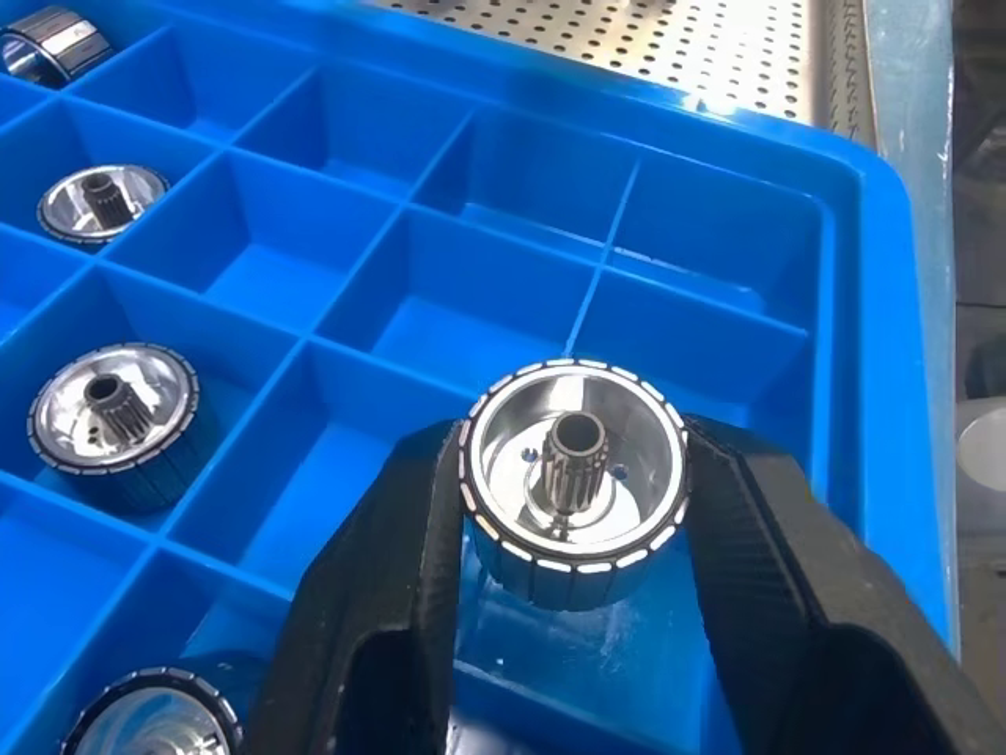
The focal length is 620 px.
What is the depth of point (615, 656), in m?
0.14
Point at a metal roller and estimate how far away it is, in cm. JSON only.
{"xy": [574, 480], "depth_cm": 8.9}
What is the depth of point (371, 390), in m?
0.14
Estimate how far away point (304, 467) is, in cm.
15.4
